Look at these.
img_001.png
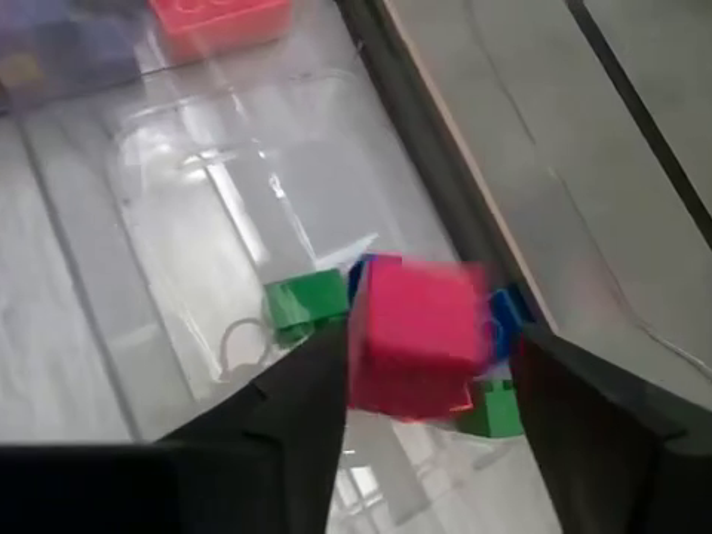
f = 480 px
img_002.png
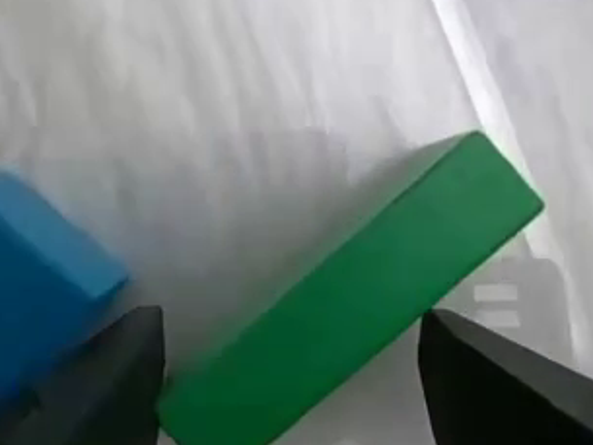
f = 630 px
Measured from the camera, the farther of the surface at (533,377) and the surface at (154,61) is the surface at (154,61).
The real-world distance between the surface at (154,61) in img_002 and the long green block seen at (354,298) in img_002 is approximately 5.9 centimetres.
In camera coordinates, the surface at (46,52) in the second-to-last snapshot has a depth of 21.1 centimetres.
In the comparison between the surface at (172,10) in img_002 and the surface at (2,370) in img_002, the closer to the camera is the surface at (2,370) in img_002.
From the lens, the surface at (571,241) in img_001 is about 27.0 centimetres away.
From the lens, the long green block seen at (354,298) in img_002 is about 9.3 centimetres away.
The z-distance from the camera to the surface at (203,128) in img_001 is 24.8 centimetres.
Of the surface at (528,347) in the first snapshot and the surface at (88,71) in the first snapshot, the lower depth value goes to the surface at (528,347) in the first snapshot.
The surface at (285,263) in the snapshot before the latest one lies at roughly 23.9 centimetres from the camera.
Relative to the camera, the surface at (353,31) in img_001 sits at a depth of 27.9 centimetres.
